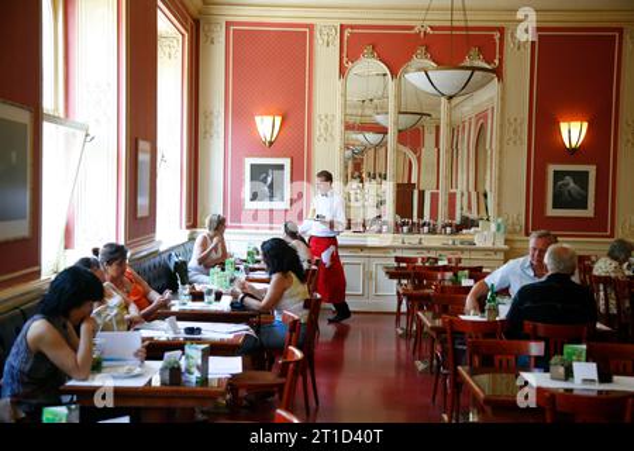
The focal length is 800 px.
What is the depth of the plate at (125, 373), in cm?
400.8
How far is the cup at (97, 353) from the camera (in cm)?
413.7
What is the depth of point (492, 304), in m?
6.078
